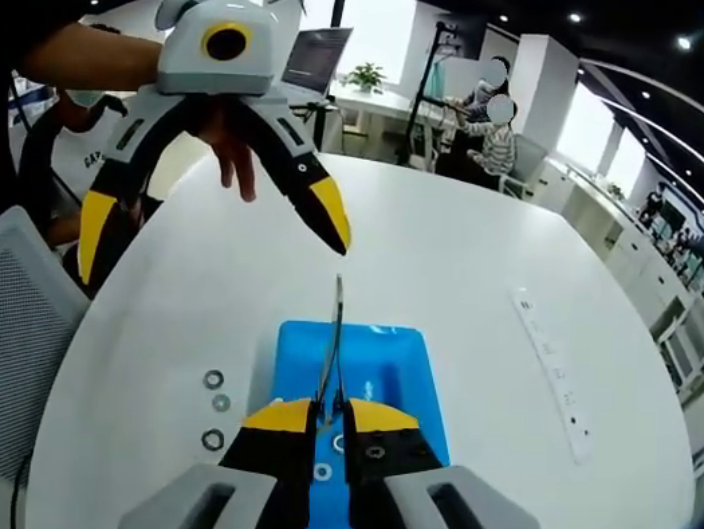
How much further from the camera does the surface at <436, 365> appear to be than the surface at <111, 142>?
Around 175 millimeters

I'd like to know the distance between the surface at <111, 142> and the surface at <494, 396>.
Around 391 millimeters

How far off is the surface at <170, 97> from whoever took this picture?
Around 128 millimeters

What's nearer the camera in this picture, the surface at <474, 309> or the surface at <494, 396>?
The surface at <494, 396>

is the surface at <356, 129> nearer to camera compared to the surface at <421, 407>
Return a boolean.
False

In the actual world, the surface at <356, 129> is how far from the surface at <474, 309>?
Around 3420 millimeters

